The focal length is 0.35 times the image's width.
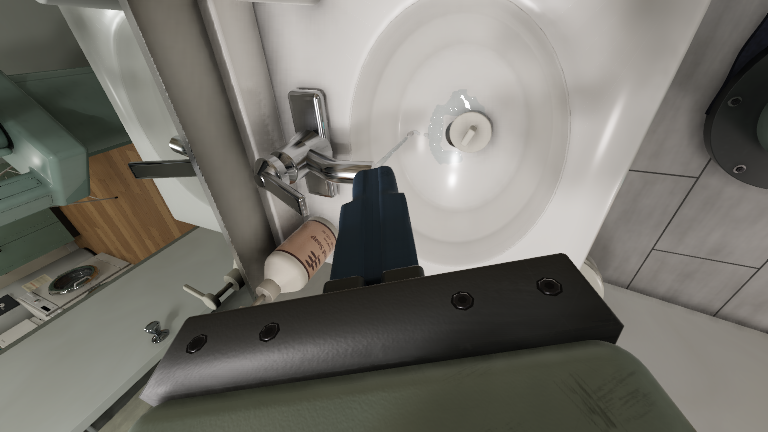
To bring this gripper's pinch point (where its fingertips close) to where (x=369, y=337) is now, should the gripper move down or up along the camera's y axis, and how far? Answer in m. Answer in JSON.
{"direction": "down", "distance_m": 0.038}

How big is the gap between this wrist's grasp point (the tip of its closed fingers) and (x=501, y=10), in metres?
0.232

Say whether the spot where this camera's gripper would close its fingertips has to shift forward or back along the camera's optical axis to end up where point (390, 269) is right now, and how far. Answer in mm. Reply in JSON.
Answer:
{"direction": "back", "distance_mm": 69}

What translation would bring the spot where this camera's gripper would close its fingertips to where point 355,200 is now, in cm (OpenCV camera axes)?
(-0.9, 0.7, -3.2)

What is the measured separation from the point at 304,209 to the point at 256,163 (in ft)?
0.323

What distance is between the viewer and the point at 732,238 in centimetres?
100.2

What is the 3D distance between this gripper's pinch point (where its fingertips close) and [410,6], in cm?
22.2

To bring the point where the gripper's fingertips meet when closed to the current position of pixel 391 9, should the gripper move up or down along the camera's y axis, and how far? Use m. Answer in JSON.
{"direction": "up", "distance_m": 0.187}

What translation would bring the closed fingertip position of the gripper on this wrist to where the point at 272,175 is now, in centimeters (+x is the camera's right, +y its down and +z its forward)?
(-11.4, -2.9, 14.7)

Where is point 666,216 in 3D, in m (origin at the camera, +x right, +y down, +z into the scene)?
(1.035, 0.002, 1.044)

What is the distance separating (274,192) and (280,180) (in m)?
0.019

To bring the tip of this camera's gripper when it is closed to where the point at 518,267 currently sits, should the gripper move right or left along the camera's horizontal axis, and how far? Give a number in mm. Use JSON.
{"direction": "right", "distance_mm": 33}

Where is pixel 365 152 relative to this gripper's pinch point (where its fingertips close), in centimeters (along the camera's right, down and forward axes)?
(-2.4, -7.8, 25.7)

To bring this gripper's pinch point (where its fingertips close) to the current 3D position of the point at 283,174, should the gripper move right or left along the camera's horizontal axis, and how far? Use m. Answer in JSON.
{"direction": "left", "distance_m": 0.108}

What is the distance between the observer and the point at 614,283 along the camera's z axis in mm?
1260

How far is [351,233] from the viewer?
10.3 centimetres

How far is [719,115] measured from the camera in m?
0.817

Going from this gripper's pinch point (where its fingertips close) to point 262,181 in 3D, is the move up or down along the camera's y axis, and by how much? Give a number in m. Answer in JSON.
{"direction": "up", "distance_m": 0.024}

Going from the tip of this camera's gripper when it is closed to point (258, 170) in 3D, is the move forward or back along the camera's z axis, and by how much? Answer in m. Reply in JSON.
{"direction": "forward", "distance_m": 0.158}

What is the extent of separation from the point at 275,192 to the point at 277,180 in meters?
0.015
